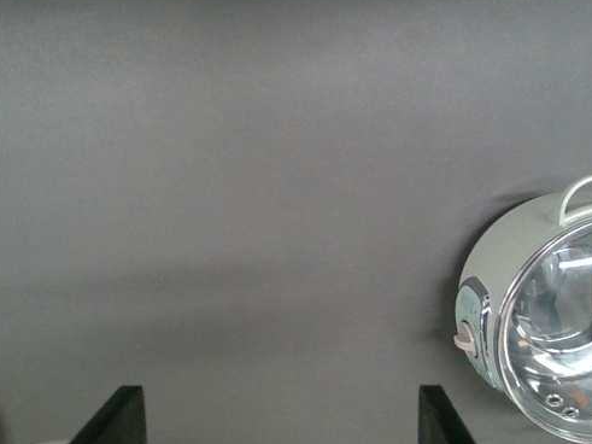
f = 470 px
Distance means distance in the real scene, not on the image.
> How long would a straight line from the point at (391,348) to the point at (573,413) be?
212 millimeters
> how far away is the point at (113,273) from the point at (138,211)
86 millimeters
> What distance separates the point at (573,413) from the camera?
443 millimeters
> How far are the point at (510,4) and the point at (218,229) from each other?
414 millimeters
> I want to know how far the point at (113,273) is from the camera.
581 millimeters
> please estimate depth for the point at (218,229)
566 millimeters
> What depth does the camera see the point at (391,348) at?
592 millimeters
